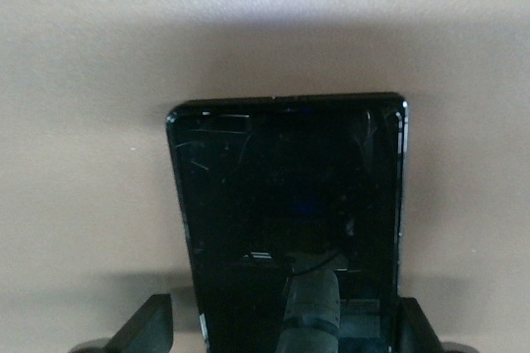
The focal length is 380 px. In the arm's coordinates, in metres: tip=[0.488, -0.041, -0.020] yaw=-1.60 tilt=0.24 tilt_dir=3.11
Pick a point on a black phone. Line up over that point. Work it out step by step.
Black phone: at (289, 181)
Where the gripper would land: (288, 306)
Error right in the image ≈ 0.004 m
Error up in the image ≈ 0.069 m
Image right, in the arm's axes = (cos(yaw), sin(yaw)) = (cos(-1.60), sin(-1.60)) = (-0.029, -1.000)
Image up, in the arm's axes = (-sin(yaw), cos(yaw)) = (1.000, -0.029)
Move = error right × image right + error up × image up = 0.004 × (-0.029, -1.000) + 0.069 × (1.000, -0.029) = (0.069, -0.006) m
Target = tip + move = (0.488, -0.041) + (0.069, -0.006) = (0.557, -0.047) m
Length of the move = √(0.069² + (-0.006)²) = 0.069 m
Lined up before the move (within 0.02 m)? 0.069 ≥ 0.02, so no
